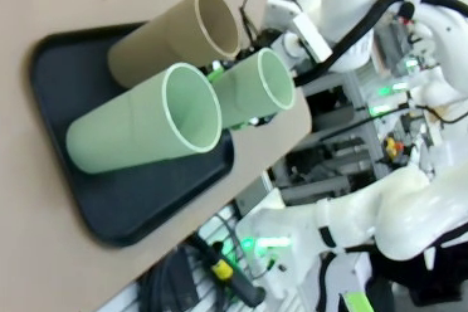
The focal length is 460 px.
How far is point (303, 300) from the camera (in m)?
1.16
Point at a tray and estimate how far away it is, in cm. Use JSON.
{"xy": [123, 204], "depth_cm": 54.9}
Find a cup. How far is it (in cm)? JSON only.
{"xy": [196, 32], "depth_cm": 49.6}
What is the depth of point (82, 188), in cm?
50.5
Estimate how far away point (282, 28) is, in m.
0.70
